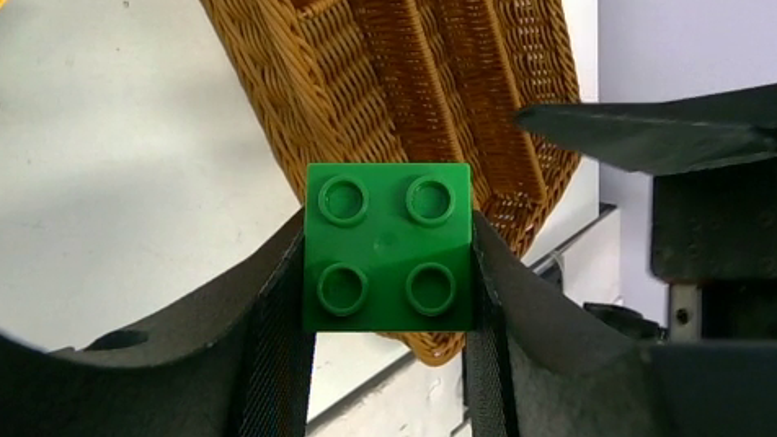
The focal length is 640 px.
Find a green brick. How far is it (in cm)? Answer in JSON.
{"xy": [386, 225], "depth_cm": 12.1}
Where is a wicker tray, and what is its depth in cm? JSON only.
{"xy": [386, 13], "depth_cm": 40.9}
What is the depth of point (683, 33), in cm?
76.2
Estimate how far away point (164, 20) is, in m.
0.33
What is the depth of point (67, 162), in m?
0.29
